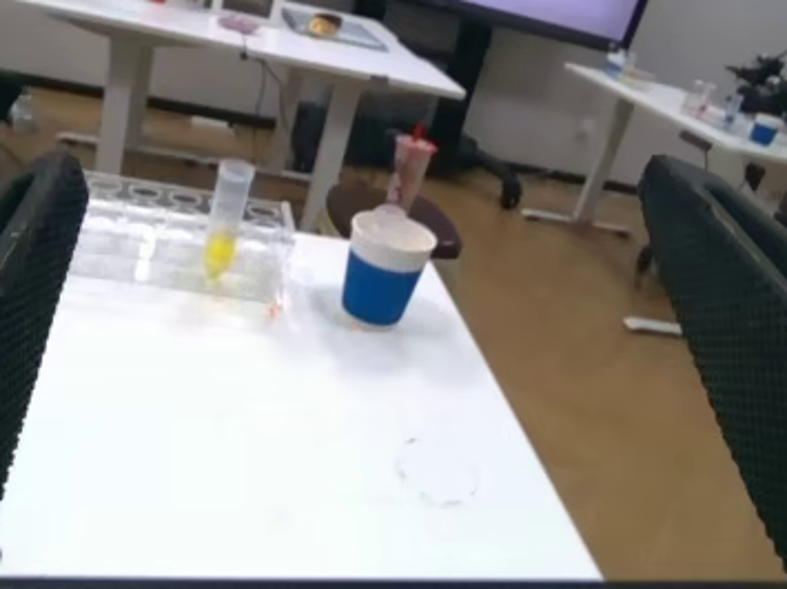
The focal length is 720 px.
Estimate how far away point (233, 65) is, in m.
3.597
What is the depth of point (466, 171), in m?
3.721
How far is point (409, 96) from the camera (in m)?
3.519
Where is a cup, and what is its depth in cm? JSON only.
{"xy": [391, 244], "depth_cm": 63.2}
